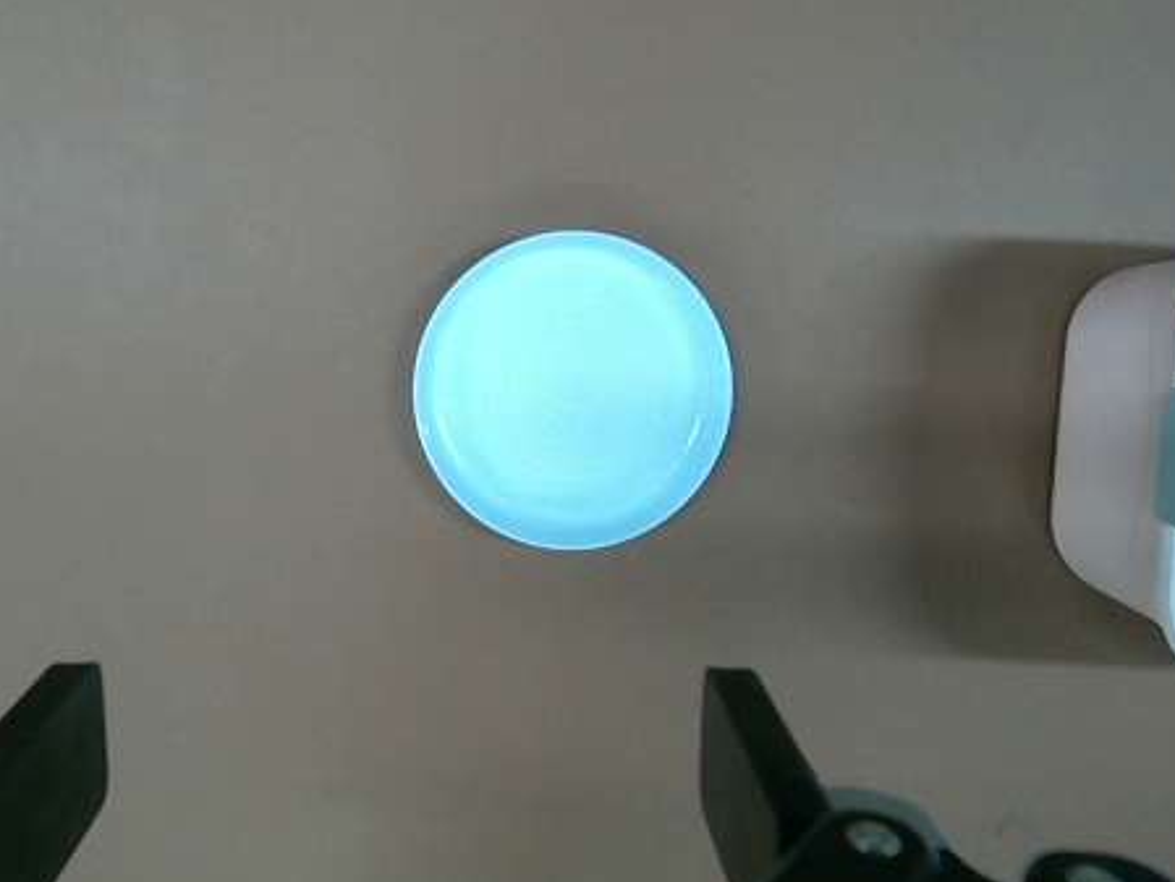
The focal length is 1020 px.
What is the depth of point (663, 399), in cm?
60.5
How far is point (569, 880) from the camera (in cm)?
62.1
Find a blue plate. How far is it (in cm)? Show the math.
Position in the image: (574, 393)
Endpoints: (459, 504), (685, 278)
Apparent span = √((685 - 459)² + (504 - 278)²) = 320 px
Actual span ≈ 18.7 cm
Distance from the camera = focal length × actual span / apparent span = 1020 × 18.7 / 320 = 59.6 cm
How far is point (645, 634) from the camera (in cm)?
61.7
